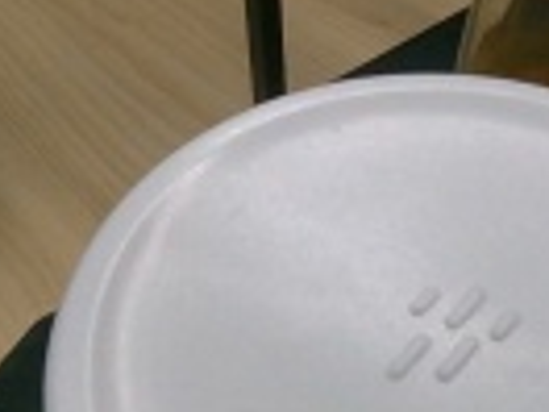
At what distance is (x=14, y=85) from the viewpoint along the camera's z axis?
0.423 meters

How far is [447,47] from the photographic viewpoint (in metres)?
0.412

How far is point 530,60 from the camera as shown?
0.920ft

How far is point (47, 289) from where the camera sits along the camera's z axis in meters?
0.338

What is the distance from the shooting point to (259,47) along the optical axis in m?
0.350

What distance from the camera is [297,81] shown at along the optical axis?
421 millimetres
